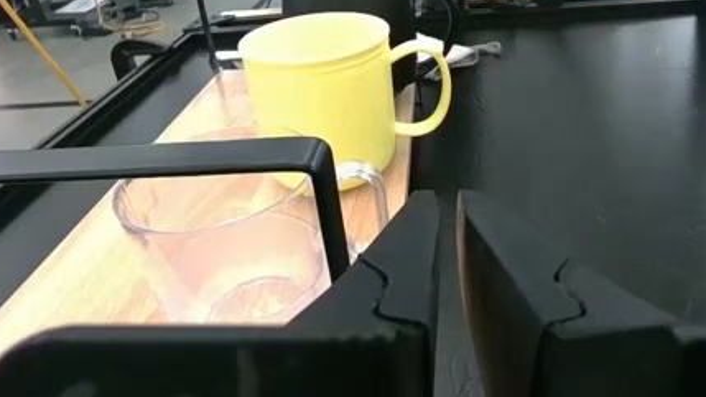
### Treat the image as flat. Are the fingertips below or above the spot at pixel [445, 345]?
above

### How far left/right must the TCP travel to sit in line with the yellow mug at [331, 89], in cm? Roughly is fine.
left: 5 centimeters

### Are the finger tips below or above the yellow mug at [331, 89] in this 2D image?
below

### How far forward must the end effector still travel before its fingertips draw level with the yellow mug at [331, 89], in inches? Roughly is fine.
roughly 7 inches

